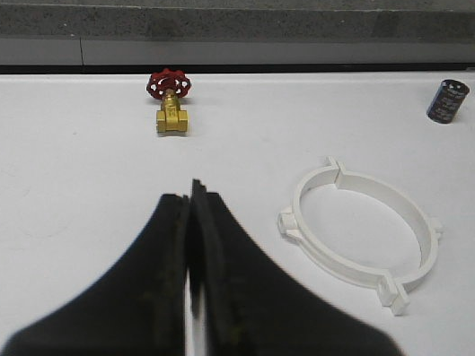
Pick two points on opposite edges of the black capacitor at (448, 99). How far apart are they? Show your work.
Real size ≈ 5.3 cm
Opposite edges: (437, 122), (458, 81)
Size in pixels = sqrt((458 - 437)^2 + (122 - 81)^2) = 46 px
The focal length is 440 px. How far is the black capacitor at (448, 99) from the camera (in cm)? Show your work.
Distance = focal length * real size / size in pixels = 440 * 5.3 / 46 = 50.7 cm
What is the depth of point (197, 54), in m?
0.584
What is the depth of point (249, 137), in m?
0.496
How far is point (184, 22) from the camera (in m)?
0.532
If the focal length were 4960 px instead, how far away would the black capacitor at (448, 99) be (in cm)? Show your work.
Distance = focal length * real size / size in pixels = 4960 * 5.3 / 46 = 571.5 cm
